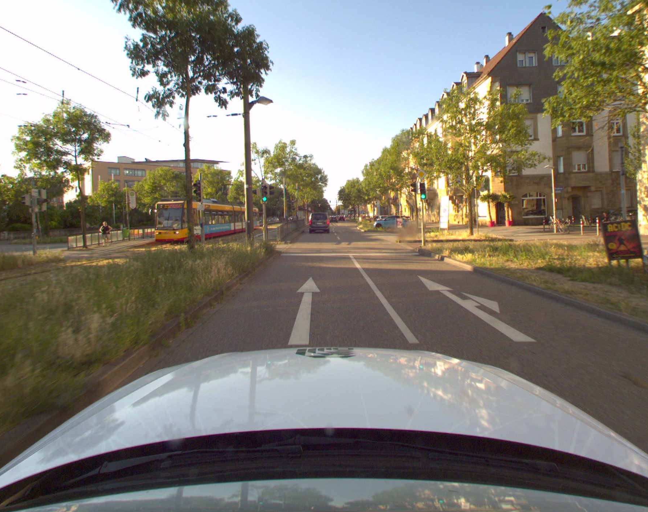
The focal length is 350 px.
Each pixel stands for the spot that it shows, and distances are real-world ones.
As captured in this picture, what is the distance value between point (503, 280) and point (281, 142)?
85.3 ft

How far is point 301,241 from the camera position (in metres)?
22.2

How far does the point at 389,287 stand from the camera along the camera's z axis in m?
7.70

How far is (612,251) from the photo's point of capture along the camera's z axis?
847cm

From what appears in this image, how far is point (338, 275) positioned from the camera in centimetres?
936

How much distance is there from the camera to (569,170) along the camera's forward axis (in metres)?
33.4

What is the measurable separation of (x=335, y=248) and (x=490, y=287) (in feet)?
32.3

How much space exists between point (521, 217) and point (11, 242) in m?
51.0

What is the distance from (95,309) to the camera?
14.8 ft

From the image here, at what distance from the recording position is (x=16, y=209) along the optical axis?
3878cm

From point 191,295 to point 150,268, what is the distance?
2604mm

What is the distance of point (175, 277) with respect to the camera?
655 cm

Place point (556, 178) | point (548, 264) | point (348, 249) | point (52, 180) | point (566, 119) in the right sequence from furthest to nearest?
1. point (556, 178)
2. point (52, 180)
3. point (348, 249)
4. point (566, 119)
5. point (548, 264)

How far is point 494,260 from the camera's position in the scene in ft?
36.0

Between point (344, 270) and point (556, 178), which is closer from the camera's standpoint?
point (344, 270)

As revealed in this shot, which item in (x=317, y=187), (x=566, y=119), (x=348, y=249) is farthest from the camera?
(x=317, y=187)

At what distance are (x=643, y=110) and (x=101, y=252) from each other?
24.1m

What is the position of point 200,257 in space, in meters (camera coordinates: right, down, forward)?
(-2.58, 0.01, 7.44)

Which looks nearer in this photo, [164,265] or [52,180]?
[164,265]

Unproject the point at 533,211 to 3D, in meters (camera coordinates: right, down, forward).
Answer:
(24.36, -5.16, 41.08)

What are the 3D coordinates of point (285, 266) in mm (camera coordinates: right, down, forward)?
(-1232, 286, 11319)

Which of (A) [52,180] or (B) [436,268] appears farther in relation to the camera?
(A) [52,180]

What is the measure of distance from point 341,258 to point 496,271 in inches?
219
